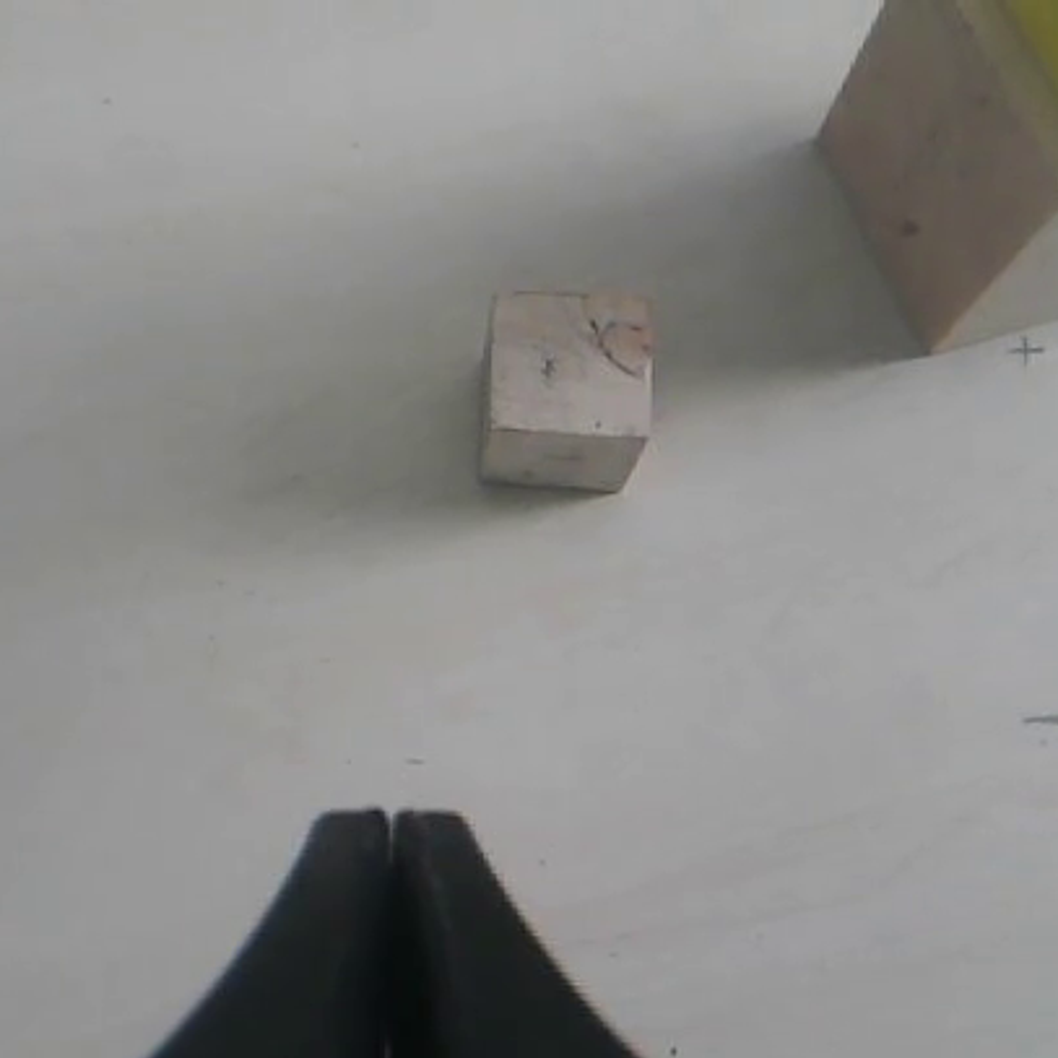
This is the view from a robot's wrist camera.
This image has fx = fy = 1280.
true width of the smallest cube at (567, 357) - 1.6 in.
